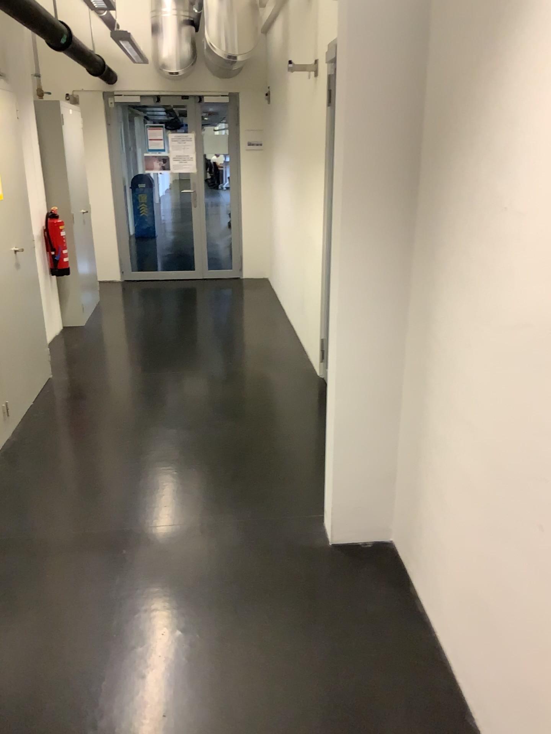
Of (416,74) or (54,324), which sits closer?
(416,74)

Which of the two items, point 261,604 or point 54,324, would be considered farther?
point 54,324

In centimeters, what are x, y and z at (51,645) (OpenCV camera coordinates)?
(-73, 94, 201)

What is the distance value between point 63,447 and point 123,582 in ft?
3.97

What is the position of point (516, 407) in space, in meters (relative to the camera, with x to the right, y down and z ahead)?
(0.58, 0.11, 1.45)

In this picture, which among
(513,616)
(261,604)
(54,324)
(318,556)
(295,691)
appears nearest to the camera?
(513,616)

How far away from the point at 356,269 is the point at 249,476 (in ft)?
4.36

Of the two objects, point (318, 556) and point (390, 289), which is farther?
point (318, 556)

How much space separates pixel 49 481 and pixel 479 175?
7.78 ft

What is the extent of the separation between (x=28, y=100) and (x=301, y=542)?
324cm

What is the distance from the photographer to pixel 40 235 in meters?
3.95

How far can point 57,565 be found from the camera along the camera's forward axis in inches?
93.3

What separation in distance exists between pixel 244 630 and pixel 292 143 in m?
3.89

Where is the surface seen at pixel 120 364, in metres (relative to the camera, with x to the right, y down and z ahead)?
(-1.15, 0.04, 4.55)

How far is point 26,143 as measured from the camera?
3.76 m

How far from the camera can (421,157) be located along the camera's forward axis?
80.0 inches

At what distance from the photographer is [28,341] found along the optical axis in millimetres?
3803

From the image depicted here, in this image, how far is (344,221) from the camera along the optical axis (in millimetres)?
2104

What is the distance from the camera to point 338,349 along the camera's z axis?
7.34 feet

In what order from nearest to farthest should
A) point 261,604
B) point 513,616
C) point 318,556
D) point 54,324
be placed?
point 513,616 → point 261,604 → point 318,556 → point 54,324

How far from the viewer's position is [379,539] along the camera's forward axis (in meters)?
2.51

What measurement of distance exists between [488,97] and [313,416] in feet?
7.83

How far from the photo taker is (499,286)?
4.97 feet
